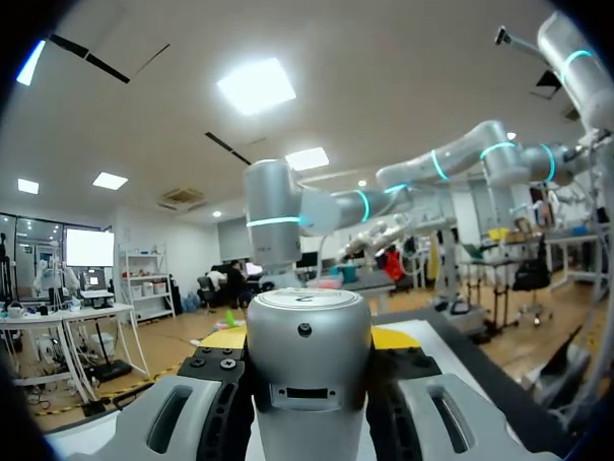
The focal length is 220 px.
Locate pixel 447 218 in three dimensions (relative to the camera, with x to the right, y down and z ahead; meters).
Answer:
(1.352, -0.121, 1.766)

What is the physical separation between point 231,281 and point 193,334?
2.280 m

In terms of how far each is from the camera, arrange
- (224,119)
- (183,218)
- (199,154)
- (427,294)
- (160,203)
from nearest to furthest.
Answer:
(224,119) → (199,154) → (427,294) → (160,203) → (183,218)

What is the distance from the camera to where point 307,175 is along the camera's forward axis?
4025 millimetres

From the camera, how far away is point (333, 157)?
3.452 meters

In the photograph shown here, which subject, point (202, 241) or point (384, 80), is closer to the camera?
point (384, 80)

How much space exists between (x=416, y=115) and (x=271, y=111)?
1.869m

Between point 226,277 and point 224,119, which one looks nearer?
point 224,119

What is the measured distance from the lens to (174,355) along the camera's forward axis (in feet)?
6.242

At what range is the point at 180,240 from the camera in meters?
4.795

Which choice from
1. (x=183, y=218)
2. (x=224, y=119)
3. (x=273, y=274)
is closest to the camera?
(x=273, y=274)

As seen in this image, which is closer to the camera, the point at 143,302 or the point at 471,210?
the point at 143,302

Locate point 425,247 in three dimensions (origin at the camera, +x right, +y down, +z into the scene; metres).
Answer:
(2.668, 0.367, 4.313)

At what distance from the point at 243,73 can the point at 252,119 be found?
792 mm

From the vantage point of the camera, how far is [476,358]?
0.268m

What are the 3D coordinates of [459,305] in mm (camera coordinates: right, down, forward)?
(1517, 740, 1661)

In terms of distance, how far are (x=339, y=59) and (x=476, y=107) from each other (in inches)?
80.93

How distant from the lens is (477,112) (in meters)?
1.973

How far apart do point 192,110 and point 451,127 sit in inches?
137.32

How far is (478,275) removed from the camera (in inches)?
77.22

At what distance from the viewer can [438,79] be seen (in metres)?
1.579

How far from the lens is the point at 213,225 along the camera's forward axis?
586.8 centimetres

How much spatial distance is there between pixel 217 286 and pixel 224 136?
390.8 centimetres
